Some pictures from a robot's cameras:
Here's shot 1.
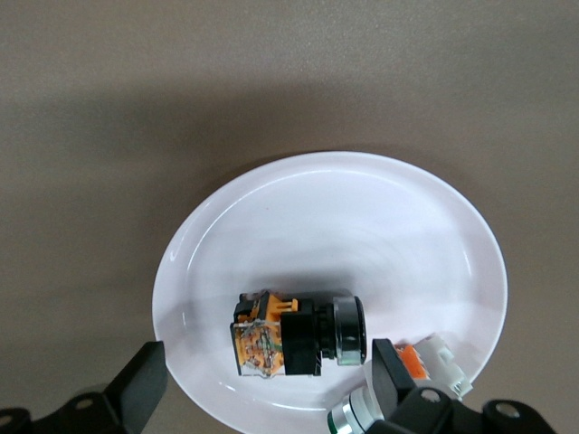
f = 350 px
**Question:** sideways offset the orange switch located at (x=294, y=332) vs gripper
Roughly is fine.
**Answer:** Right 12 millimeters.

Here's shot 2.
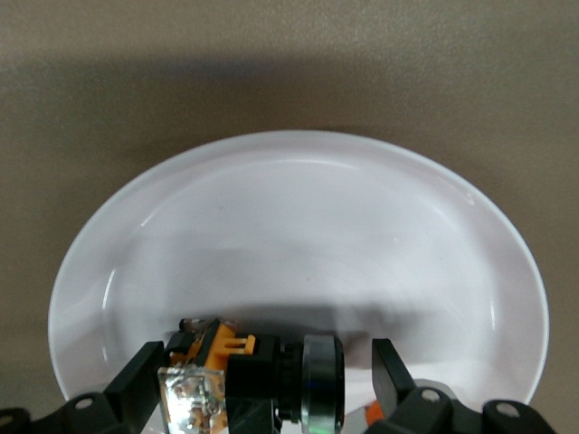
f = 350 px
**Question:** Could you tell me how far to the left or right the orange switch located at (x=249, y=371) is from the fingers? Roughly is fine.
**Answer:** Left 5 millimeters.

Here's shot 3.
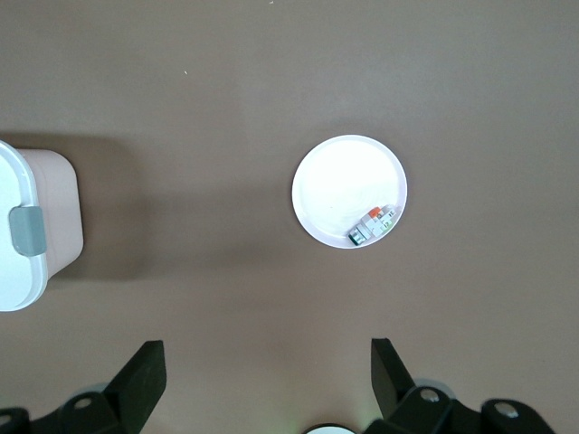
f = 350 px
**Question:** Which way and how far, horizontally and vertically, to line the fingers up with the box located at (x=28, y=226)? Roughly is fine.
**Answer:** Left 324 millimeters, then up 17 millimeters.

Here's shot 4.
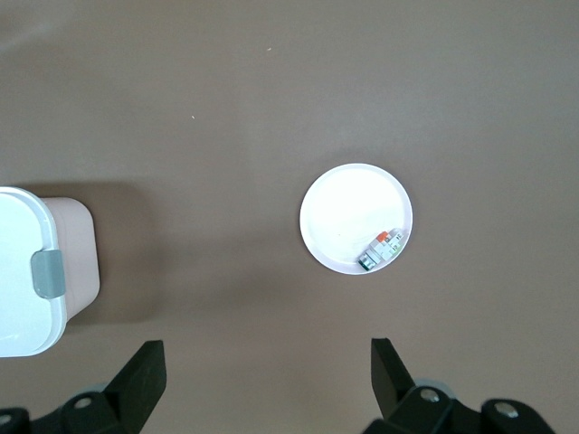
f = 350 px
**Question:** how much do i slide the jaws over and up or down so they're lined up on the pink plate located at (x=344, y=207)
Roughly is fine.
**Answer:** Right 103 millimeters, then up 28 millimeters.

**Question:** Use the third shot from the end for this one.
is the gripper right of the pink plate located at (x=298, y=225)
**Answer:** No.

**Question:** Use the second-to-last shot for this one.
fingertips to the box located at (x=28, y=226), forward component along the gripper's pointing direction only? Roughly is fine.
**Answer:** About 288 millimeters.

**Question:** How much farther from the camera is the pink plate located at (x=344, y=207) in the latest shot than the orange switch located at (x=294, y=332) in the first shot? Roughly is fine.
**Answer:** 417 millimeters.

